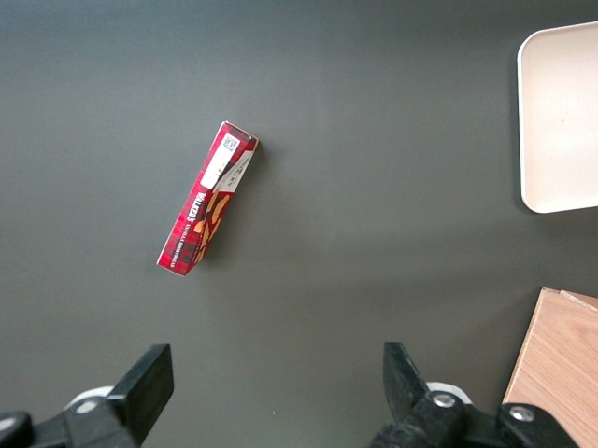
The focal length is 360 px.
| snack box position in the image | x=206, y=208 |
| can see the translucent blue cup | False. |
| 3D distance between the spot at x=545, y=223 and the spot at x=169, y=140 | 0.603 m. |
| 3D dist the spot at x=54, y=249 to the spot at x=98, y=403 | 0.589 m. |
